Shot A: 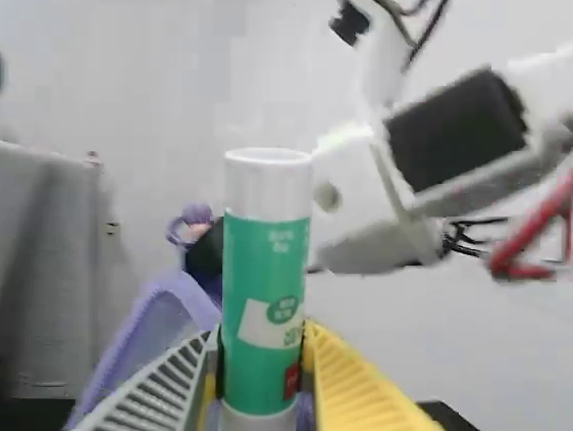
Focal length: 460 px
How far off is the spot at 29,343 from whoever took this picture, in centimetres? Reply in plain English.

In this image, the depth of the spot at 29,343 is roughly 65.1 cm.

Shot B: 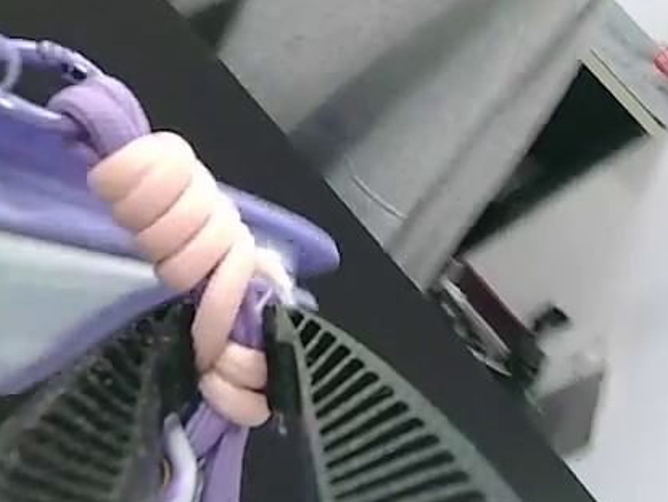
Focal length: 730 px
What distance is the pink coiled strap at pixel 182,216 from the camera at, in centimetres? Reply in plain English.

The pink coiled strap at pixel 182,216 is at a depth of 12.4 cm.

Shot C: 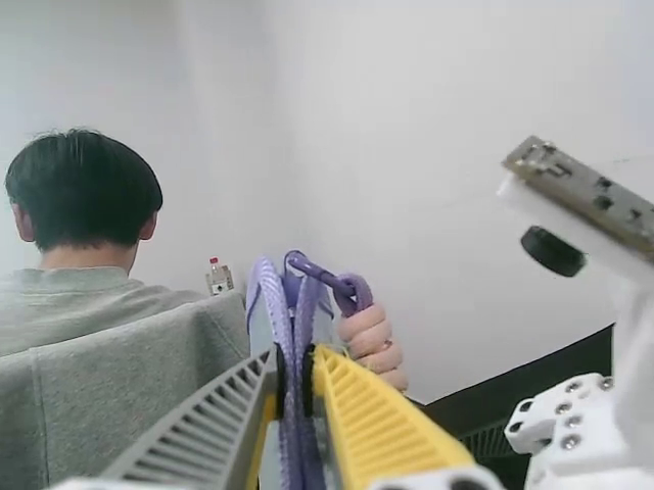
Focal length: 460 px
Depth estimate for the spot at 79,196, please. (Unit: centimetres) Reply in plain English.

Seen from the camera, the spot at 79,196 lies at a depth of 60.1 cm.

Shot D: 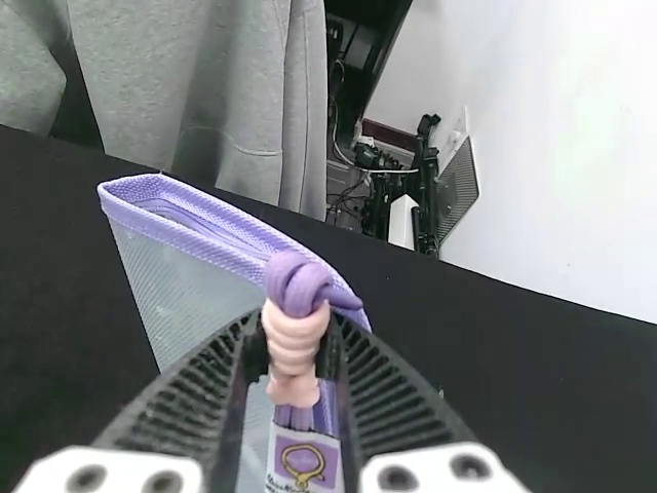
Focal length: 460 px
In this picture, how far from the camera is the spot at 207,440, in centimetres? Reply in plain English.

From where the picture was taken, the spot at 207,440 is about 8.8 cm away.

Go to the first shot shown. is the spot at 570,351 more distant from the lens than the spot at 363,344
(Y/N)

N

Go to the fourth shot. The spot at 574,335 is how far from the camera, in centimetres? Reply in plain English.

In camera coordinates, the spot at 574,335 has a depth of 52.3 cm.

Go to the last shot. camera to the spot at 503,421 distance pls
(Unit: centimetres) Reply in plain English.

The camera is separated from the spot at 503,421 by 43.5 cm.

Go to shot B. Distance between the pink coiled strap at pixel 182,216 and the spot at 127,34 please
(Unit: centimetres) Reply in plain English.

Measured in 3D, the distance from the pink coiled strap at pixel 182,216 to the spot at 127,34 is 44.2 cm.

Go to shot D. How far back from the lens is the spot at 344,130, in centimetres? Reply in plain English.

The z-distance from the camera to the spot at 344,130 is 180.8 cm.

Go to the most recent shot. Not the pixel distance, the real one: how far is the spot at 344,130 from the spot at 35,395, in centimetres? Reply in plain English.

The spot at 344,130 and the spot at 35,395 sit about 158.4 cm from each other.

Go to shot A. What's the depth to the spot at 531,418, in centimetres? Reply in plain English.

From where the picture was taken, the spot at 531,418 is about 70.1 cm away.

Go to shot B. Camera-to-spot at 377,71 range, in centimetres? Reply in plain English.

The distance between the lens and the spot at 377,71 is 75.8 cm.

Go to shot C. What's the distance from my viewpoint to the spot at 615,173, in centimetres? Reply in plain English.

From the lens, the spot at 615,173 is about 68.3 cm away.

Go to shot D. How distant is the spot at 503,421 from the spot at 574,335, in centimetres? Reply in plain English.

The 3D distance between the spot at 574,335 and the spot at 503,421 comes to 15.7 cm.

